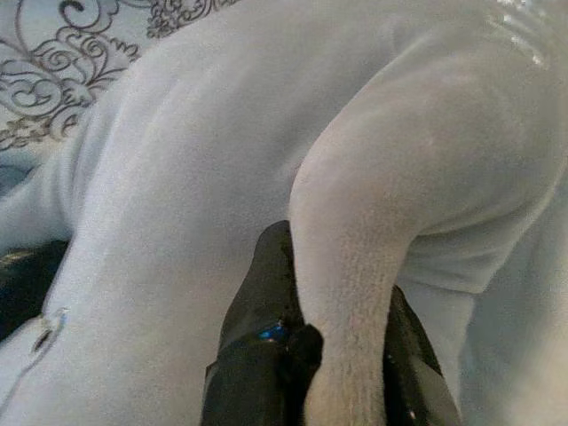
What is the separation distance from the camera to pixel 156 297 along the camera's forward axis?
3.63 inches

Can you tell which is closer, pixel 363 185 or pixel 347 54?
pixel 363 185

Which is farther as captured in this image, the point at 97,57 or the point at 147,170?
the point at 97,57

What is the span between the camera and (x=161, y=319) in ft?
0.293

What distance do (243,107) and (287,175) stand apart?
2.5 cm

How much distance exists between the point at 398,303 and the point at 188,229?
58mm

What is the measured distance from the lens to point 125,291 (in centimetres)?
9.4

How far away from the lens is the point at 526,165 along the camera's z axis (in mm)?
89

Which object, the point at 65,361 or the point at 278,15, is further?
the point at 278,15

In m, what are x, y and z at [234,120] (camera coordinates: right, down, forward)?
(-0.014, -0.026, 0.105)

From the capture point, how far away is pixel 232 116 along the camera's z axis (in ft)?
0.347

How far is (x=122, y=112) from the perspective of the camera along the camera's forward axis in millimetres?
126

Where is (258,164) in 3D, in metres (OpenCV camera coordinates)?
(-0.007, -0.013, 0.102)

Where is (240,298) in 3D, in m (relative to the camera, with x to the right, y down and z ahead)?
(-0.008, 0.017, 0.068)

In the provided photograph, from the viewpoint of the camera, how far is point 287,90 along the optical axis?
0.354 ft

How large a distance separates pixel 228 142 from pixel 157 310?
49 mm

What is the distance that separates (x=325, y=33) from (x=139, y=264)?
0.090m

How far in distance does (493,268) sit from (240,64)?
0.340 ft

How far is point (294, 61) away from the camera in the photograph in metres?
0.111

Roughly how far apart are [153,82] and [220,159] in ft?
0.154

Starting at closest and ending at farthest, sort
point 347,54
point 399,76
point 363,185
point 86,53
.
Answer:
point 363,185 < point 399,76 < point 347,54 < point 86,53

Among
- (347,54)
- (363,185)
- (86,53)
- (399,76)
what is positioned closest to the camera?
(363,185)

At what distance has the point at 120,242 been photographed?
10.0 centimetres
